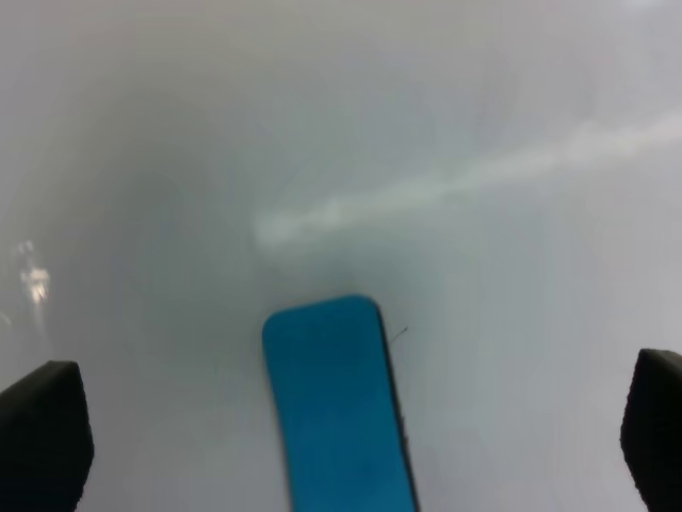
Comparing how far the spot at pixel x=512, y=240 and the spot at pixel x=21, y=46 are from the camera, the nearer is the spot at pixel x=512, y=240.
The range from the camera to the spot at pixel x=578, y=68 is 30.4 centimetres.
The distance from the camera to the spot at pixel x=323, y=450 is 30.9 centimetres.
